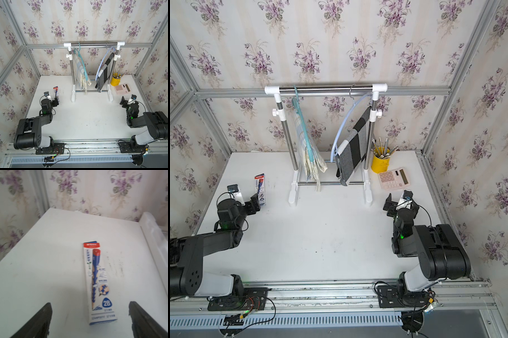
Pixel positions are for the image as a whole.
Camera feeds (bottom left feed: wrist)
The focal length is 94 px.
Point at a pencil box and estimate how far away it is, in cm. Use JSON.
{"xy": [97, 280], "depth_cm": 19.5}
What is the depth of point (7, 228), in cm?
28.9
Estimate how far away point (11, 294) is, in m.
0.177
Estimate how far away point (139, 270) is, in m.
0.237
